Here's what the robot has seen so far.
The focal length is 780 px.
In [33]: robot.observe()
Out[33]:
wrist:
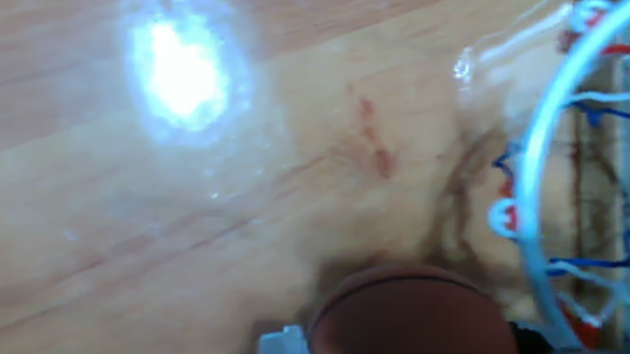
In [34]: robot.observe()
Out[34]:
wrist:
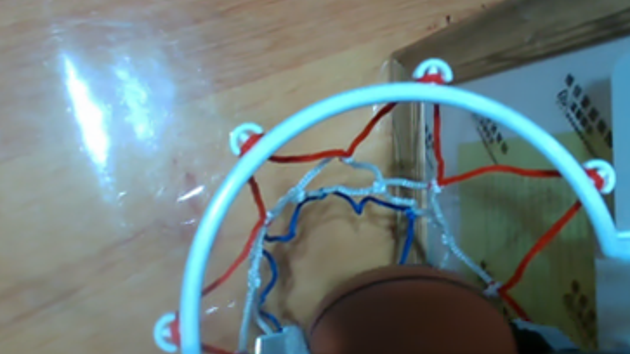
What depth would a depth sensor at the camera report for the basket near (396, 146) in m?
I'd say 0.500 meters.
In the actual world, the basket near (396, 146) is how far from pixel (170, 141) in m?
Around 0.142 meters, point to point.
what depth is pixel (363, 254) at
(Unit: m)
About 0.502 meters.
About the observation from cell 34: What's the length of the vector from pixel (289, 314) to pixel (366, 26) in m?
About 0.190 meters, straight-line.
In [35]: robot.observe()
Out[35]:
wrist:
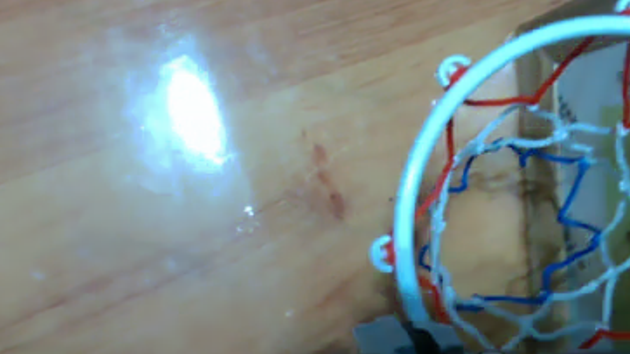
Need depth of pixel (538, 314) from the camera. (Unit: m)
I'd say 0.510 meters.
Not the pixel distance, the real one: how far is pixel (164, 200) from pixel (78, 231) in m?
Approximately 0.057 meters.
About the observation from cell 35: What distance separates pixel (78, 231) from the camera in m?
It's 0.491 meters away.
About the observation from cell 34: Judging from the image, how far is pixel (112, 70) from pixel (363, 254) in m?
0.196 meters or so.
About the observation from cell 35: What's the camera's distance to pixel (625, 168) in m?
Around 0.416 meters.
